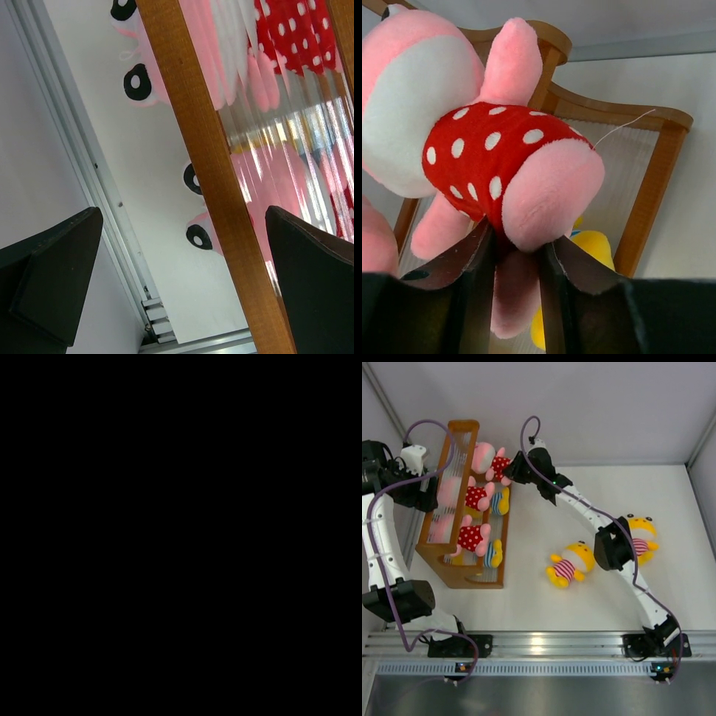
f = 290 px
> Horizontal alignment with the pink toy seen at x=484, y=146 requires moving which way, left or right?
left
